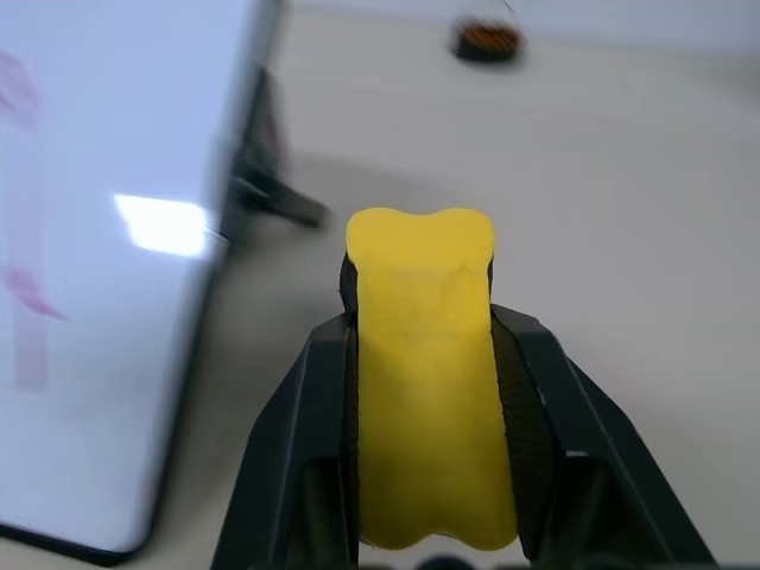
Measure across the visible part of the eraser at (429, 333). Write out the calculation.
Actual size ~ 6.1 cm
Endpoints: (424, 214), (439, 533)
Apparent size = sqrt((439 - 424)**2 + (533 - 214)**2) = 319 px
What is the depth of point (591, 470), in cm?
6.2
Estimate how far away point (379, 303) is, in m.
0.09
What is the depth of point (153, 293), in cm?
14.2
